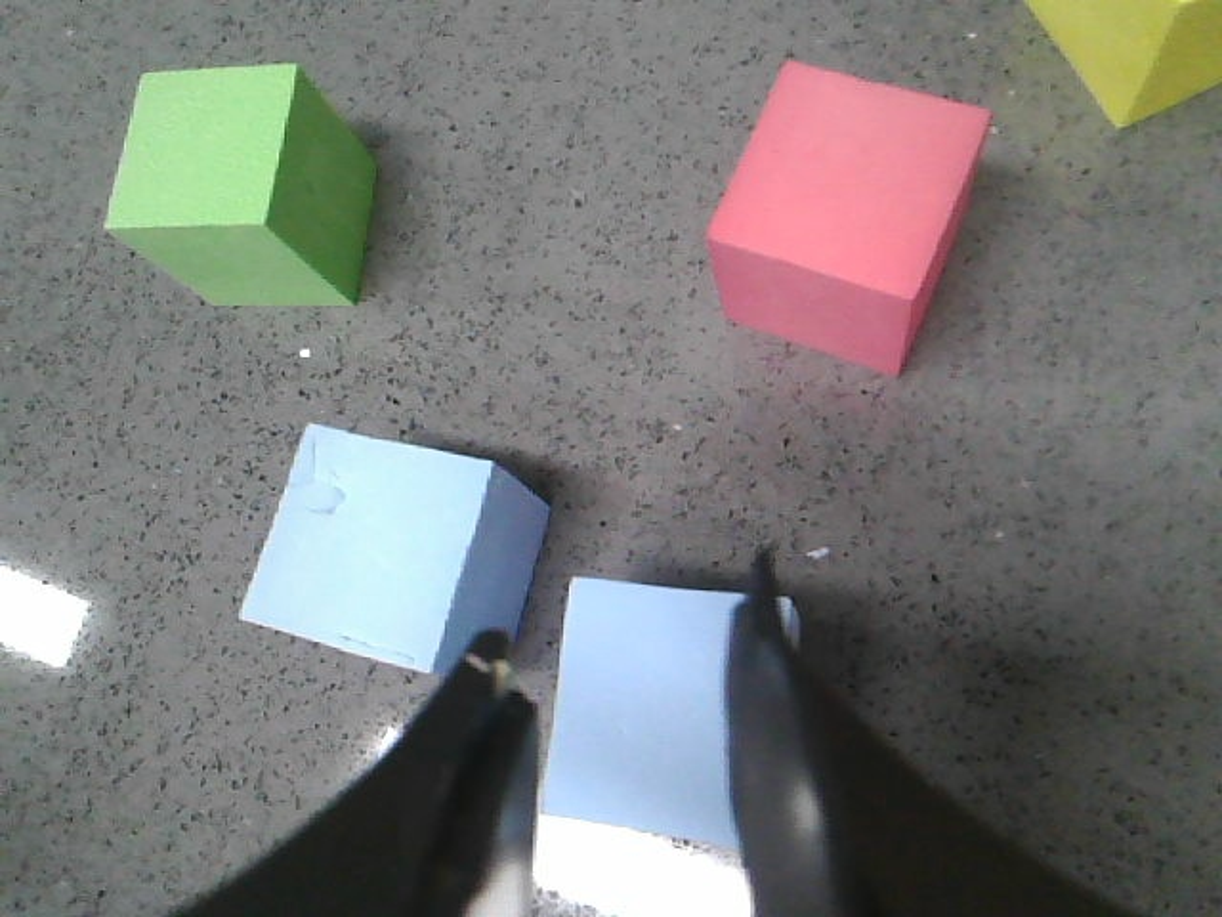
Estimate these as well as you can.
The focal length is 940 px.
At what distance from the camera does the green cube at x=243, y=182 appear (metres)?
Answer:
Around 0.302 metres.
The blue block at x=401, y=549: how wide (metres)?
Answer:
The blue block at x=401, y=549: about 0.080 metres.
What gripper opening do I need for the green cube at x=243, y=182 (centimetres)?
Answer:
8.8 centimetres
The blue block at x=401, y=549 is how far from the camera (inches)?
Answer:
About 10.3 inches from the camera.
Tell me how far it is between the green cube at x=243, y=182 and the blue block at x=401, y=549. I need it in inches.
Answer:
Roughly 5.2 inches.
